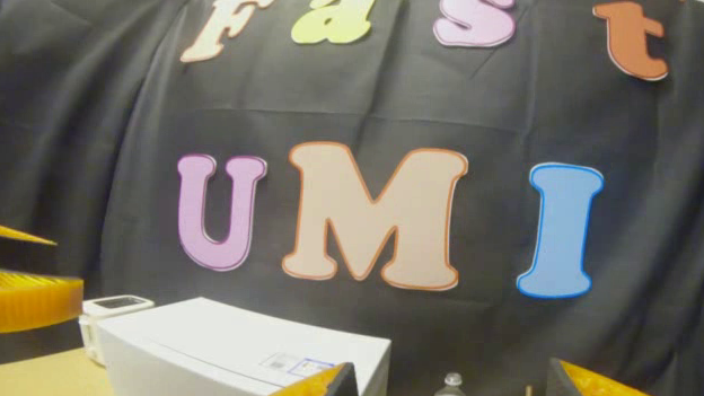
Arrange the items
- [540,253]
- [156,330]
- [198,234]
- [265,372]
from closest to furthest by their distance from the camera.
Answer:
[265,372], [156,330], [540,253], [198,234]

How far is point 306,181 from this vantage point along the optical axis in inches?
31.00

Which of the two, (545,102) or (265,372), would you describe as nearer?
(265,372)

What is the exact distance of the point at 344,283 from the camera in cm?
73.7

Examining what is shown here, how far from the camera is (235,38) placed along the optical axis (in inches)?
36.35

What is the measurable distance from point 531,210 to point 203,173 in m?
0.773

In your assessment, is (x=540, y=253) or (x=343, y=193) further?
(x=343, y=193)

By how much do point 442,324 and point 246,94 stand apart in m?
0.767

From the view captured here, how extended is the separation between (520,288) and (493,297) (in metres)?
0.059

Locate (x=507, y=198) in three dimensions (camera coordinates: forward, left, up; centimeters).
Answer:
(66.8, -30.4, 0.2)

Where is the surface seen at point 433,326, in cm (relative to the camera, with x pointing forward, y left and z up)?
(67.8, -15.5, -29.6)

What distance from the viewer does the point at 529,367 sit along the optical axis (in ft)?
2.017

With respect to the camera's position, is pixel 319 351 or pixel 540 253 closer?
pixel 319 351

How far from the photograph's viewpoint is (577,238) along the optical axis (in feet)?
2.026

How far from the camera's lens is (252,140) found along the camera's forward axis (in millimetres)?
844

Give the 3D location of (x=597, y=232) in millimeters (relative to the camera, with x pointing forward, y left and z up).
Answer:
(609, -491, -78)

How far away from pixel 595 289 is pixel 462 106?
20.59 inches

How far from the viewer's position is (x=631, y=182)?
0.596 m

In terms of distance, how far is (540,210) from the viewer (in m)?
0.646

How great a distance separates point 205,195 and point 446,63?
66.6cm

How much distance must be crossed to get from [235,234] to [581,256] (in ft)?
2.506

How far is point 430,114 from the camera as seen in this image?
734mm

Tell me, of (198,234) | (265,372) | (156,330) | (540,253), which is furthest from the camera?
(198,234)
